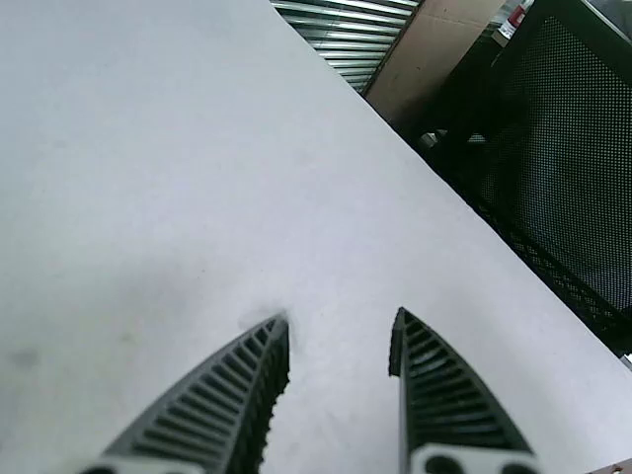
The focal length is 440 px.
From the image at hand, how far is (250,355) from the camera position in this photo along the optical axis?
0.362 ft

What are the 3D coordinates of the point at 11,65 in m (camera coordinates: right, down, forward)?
(-0.181, -0.102, 0.263)

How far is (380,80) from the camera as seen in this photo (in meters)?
0.97

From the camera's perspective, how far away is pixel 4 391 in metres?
0.17

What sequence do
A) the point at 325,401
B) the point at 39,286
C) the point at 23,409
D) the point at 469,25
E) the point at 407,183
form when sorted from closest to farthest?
1. the point at 23,409
2. the point at 39,286
3. the point at 325,401
4. the point at 407,183
5. the point at 469,25

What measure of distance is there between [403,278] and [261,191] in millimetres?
120

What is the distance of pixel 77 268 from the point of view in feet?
0.68

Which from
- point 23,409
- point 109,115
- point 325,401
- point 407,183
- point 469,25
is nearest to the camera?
point 23,409

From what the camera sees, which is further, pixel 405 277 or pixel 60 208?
pixel 405 277

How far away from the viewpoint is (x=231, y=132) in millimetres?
329

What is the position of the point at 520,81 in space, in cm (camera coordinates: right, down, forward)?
(28.1, -21.6, 61.8)

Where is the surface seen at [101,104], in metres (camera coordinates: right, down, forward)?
(-0.135, -0.084, 0.281)

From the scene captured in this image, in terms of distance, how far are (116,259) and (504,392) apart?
10.11 inches

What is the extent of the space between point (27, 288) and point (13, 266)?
0.01 metres

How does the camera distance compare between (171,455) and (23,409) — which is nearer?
(171,455)

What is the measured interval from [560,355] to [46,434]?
357mm

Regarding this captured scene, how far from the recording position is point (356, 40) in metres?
0.87

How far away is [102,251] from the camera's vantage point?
220 millimetres

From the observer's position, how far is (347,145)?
40.1cm

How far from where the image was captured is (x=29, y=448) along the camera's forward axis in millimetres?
159

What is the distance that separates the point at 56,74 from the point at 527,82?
1.871ft

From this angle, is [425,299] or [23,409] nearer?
[23,409]

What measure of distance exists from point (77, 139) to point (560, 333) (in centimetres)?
39.3
